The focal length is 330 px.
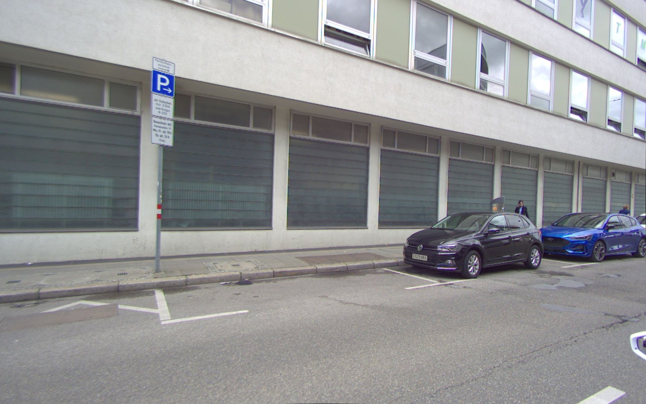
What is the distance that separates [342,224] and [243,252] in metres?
3.54

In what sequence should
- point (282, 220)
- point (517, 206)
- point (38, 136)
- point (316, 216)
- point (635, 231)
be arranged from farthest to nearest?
1. point (517, 206)
2. point (635, 231)
3. point (316, 216)
4. point (282, 220)
5. point (38, 136)

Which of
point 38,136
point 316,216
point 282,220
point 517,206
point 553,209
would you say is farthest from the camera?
point 553,209

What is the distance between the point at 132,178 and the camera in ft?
25.9

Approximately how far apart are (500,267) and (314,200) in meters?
5.44

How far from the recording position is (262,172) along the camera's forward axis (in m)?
9.40

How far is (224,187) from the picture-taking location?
908 cm

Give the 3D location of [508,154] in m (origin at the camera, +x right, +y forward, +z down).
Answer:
(8.33, 15.09, -2.21)

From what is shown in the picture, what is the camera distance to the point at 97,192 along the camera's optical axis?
25.0 feet

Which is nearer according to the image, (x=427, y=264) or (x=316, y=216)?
(x=427, y=264)

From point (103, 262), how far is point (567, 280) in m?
10.1

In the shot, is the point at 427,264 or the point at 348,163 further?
the point at 348,163

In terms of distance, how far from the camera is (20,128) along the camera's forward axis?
6851 millimetres

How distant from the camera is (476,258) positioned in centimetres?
750

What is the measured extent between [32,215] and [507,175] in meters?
16.7

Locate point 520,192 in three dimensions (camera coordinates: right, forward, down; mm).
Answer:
(9240, 15704, -533)

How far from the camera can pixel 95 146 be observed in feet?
24.7

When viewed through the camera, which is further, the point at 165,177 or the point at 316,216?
the point at 316,216

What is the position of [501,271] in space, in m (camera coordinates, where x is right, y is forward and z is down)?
(4.09, 7.72, 1.50)

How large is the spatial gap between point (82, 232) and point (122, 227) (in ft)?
2.48

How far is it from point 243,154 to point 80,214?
13.1ft

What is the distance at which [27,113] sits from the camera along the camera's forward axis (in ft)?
22.7

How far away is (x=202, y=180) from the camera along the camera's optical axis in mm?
8905
